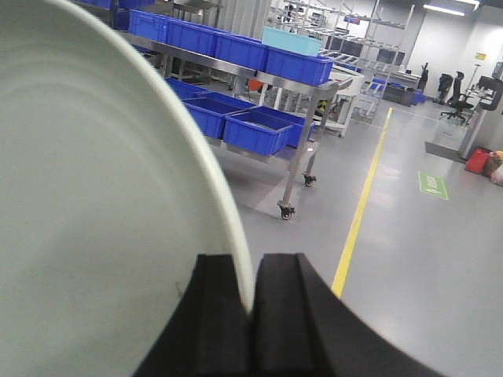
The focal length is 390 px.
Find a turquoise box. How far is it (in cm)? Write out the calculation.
Position in the image: (291, 39)
Endpoints: (263, 35), (319, 49)
Apparent span = sqrt((319 - 263)**2 + (49 - 35)**2) = 58 px
Physical span ~ 31.6 cm
Distance from the camera = focal length * physical span / apparent span = 390 * 31.6 / 58 = 212.5 cm
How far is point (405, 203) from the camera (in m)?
3.113
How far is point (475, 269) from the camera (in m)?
2.405
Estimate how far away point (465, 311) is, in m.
2.032
